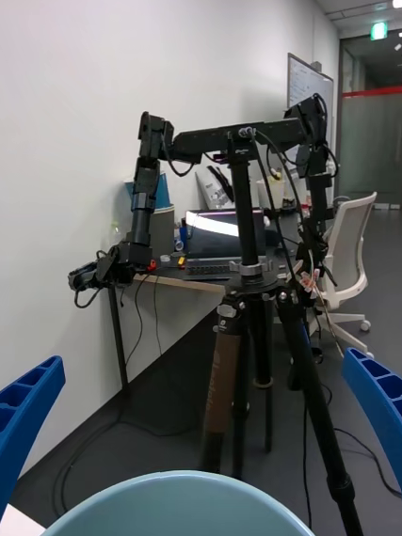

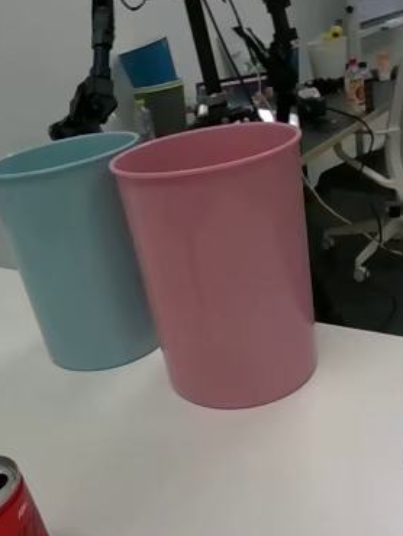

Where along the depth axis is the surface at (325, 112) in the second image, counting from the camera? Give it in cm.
220 cm.
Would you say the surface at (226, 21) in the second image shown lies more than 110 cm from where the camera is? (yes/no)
Yes.
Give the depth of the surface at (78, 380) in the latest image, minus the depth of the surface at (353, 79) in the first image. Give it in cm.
-526 cm.
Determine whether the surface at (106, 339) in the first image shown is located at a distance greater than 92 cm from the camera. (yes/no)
Yes.
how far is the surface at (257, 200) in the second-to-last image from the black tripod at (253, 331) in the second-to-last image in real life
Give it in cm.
203 cm.
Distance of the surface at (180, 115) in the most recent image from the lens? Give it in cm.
218 cm.
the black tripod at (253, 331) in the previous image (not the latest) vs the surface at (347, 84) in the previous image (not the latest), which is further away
The surface at (347, 84) in the previous image (not the latest).
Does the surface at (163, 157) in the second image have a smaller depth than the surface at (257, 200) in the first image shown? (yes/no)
Yes.
